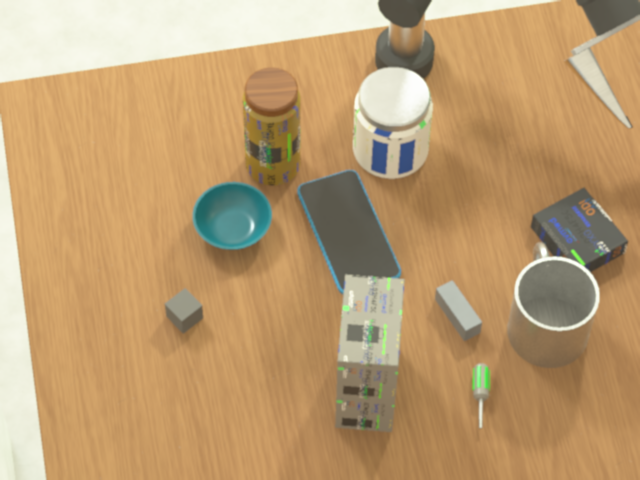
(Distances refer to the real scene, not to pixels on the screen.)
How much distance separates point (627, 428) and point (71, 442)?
0.585 meters

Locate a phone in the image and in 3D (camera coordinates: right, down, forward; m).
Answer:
(347, 228), at (0.031, -0.013, 2.101)

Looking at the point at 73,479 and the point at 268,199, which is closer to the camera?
the point at 73,479

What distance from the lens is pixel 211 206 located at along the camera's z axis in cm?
211.2

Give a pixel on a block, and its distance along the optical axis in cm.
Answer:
(184, 310), 202.2 cm

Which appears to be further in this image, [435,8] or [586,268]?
[435,8]

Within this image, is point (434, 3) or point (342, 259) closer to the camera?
point (342, 259)

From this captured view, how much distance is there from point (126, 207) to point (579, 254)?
0.509 meters

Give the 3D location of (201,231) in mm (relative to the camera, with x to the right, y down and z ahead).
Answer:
(-131, -9, 2085)

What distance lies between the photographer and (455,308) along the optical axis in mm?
2031

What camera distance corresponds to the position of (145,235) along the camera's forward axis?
210.4cm

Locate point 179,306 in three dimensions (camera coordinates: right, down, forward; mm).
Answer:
(-151, 72, 2024)

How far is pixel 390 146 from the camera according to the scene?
6.838ft

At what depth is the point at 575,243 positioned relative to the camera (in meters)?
2.071

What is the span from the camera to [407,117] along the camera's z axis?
2.060 meters

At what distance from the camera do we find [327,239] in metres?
2.094

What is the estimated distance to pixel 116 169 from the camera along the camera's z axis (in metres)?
2.149

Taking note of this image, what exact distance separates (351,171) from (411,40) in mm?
168

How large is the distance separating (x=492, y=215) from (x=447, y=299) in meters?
0.137
